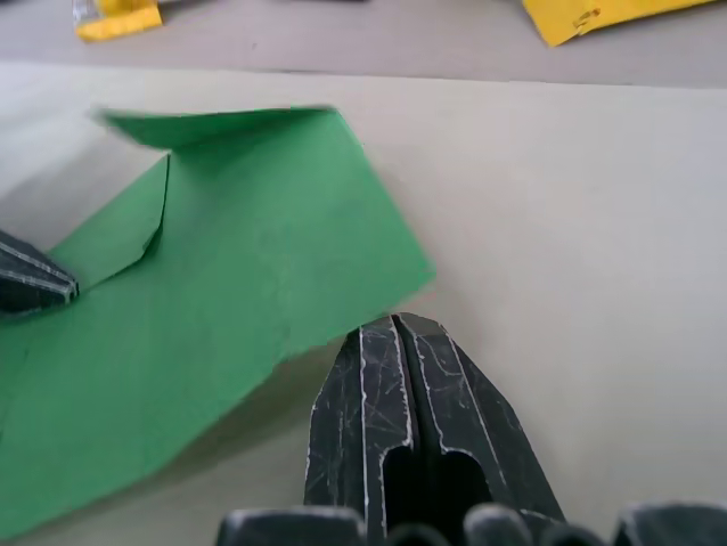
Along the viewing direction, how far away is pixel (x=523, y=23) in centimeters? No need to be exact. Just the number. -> 21
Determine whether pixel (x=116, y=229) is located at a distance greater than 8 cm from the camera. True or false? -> True
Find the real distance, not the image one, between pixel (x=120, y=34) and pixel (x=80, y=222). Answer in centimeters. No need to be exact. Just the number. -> 22
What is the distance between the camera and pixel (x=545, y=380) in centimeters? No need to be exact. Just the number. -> 9
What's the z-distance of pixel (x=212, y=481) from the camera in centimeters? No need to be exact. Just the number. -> 9
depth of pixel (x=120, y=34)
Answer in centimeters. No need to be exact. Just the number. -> 31
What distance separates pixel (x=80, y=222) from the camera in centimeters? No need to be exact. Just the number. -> 16
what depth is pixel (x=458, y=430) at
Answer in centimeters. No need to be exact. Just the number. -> 6
